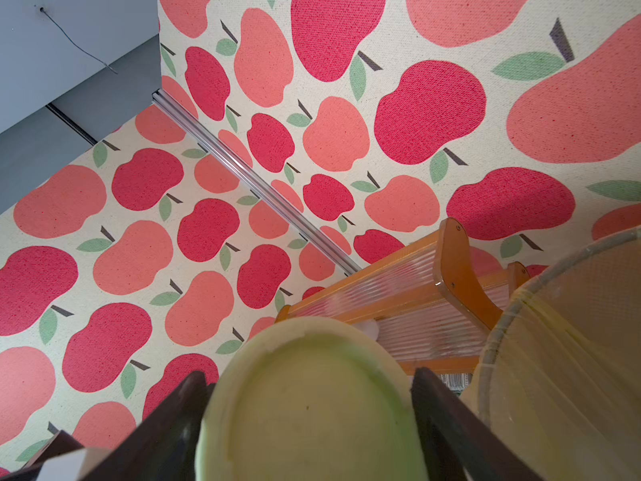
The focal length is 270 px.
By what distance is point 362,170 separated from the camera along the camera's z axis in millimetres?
593

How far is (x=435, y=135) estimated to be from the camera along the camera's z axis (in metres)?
0.45

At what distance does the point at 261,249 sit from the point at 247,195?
16.5cm

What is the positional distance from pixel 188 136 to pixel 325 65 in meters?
0.53

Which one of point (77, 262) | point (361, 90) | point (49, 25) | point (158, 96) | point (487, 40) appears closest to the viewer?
point (487, 40)

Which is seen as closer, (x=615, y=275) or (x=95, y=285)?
(x=615, y=275)

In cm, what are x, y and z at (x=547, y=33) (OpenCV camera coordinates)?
(25.1, -21.5, 30.6)

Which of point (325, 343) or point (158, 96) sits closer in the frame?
point (325, 343)

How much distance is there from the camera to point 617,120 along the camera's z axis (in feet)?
1.08

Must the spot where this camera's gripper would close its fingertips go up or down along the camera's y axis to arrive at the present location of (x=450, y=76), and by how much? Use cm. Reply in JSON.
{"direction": "up", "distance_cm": 26.3}

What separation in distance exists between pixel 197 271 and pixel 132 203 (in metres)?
0.24

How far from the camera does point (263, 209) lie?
0.85m

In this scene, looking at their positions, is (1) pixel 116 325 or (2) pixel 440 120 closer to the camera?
(2) pixel 440 120

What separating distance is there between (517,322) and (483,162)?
0.929 ft

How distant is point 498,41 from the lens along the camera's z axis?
331mm

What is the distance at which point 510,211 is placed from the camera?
479 millimetres

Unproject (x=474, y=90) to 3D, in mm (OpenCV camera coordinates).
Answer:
(213, -194, 379)

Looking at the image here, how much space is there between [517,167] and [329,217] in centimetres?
45.6

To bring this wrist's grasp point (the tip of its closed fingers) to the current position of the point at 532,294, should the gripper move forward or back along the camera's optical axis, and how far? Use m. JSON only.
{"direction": "forward", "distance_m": 0.150}

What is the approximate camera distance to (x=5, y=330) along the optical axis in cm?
53.7

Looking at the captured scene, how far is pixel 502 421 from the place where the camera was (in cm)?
21.4

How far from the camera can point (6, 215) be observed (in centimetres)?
56.5

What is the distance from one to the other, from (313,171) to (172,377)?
59.3cm

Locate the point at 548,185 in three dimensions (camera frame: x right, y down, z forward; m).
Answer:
(0.338, -0.076, 0.417)

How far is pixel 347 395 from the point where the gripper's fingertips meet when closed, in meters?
0.01

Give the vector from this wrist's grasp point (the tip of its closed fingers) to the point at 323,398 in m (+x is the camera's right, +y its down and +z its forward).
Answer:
(0.005, 0.003, -0.002)

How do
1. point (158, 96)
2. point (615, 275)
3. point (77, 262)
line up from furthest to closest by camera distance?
point (158, 96), point (77, 262), point (615, 275)
